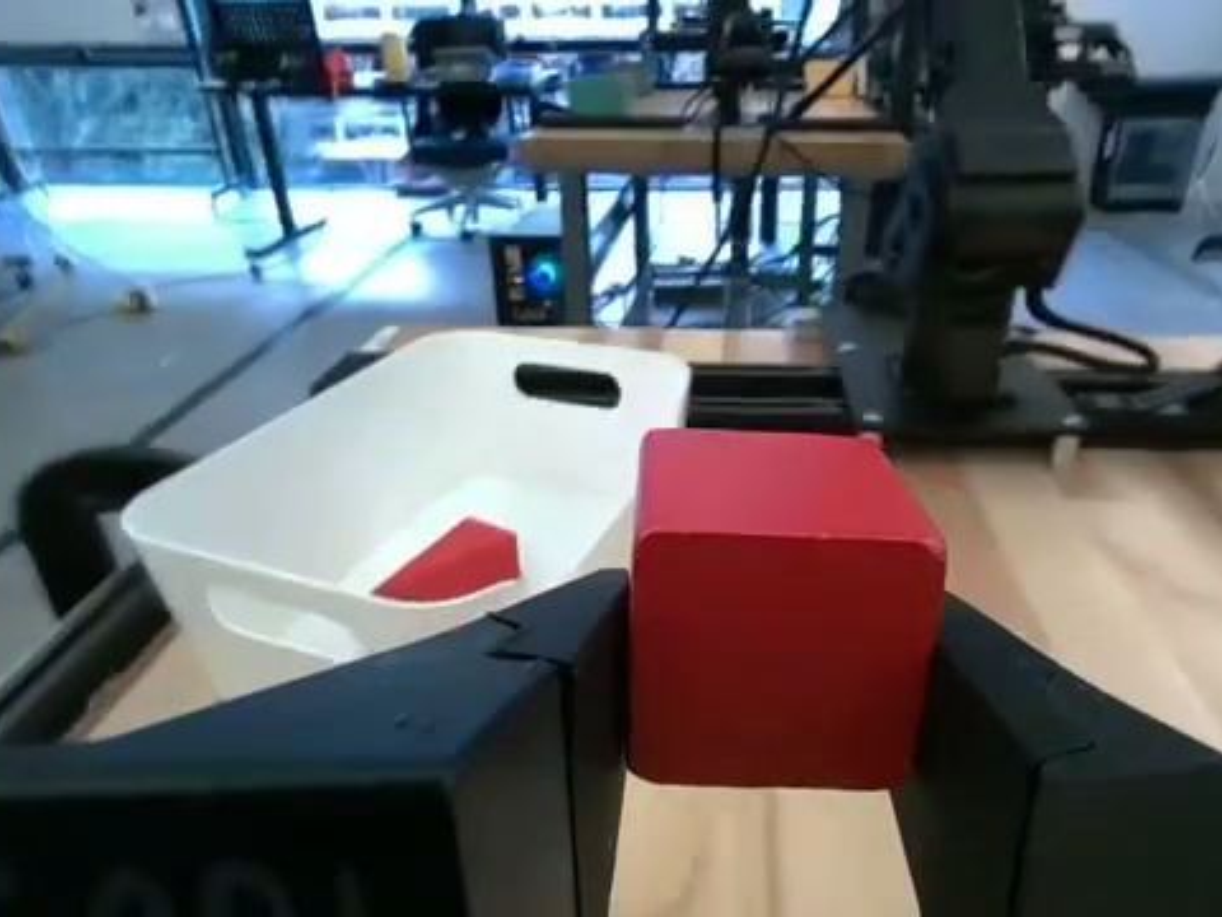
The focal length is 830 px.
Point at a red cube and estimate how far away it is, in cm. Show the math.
Location: (782, 607)
Endpoints: (627, 604), (940, 617)
Apparent size = sqrt((940 - 627)**2 + (617 - 604)**2) = 313 px
Physical size ~ 3.0 cm
Depth = focal length * physical size / apparent size = 830 * 3.0 / 313 = 8.0 cm
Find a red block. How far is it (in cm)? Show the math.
Location: (451, 559)
Endpoints: (378, 587), (515, 541)
Apparent size = sqrt((515 - 378)**2 + (587 - 541)**2) = 145 px
Physical size ~ 5.3 cm
Depth = focal length * physical size / apparent size = 830 * 5.3 / 145 = 30.3 cm
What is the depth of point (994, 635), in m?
0.08
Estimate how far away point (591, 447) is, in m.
0.39
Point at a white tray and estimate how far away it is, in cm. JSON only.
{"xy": [355, 523], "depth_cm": 34.7}
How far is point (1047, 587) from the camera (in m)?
0.35
